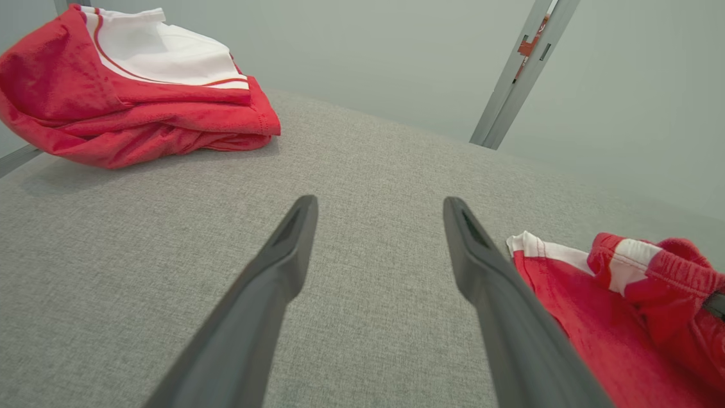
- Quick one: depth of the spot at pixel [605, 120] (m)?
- 0.673 meters.
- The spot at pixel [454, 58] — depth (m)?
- 0.651 meters.
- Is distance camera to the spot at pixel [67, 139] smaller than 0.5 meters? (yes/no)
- Yes.
